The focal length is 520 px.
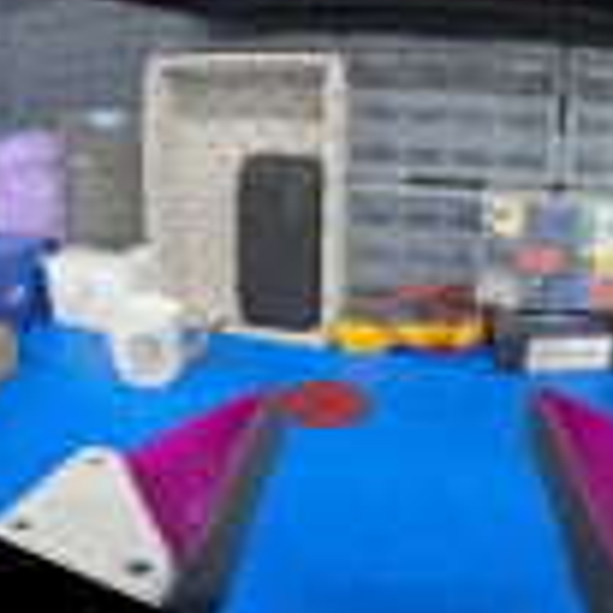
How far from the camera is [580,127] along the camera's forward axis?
55.8cm

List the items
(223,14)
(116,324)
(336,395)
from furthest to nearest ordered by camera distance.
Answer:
(223,14) > (336,395) > (116,324)

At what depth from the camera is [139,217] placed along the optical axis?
728 mm

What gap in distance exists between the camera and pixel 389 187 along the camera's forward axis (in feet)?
2.15

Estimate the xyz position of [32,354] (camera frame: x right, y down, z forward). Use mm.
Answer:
(-358, 81, 607)

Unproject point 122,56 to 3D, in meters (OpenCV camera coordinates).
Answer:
(-0.377, -0.452, 0.877)

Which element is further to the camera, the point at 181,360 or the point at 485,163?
the point at 485,163

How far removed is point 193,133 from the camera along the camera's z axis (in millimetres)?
686

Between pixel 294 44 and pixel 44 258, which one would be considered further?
pixel 44 258

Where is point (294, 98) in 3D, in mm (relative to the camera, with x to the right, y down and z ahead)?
(-21, -264, 632)

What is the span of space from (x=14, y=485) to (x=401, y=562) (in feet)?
1.05

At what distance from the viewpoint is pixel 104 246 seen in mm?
730

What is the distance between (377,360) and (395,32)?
504 mm

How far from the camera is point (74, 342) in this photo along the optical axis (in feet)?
2.12

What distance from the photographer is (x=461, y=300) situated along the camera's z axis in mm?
650

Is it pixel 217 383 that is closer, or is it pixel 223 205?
pixel 217 383

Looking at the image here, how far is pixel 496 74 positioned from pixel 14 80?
103.0 cm

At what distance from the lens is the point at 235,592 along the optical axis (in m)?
0.31

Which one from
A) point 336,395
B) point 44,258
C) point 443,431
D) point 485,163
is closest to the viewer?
point 443,431

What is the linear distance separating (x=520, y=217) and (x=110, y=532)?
0.60 metres

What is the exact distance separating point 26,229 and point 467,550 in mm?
754

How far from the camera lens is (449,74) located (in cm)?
58.3

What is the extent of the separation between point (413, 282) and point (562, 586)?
47.7cm
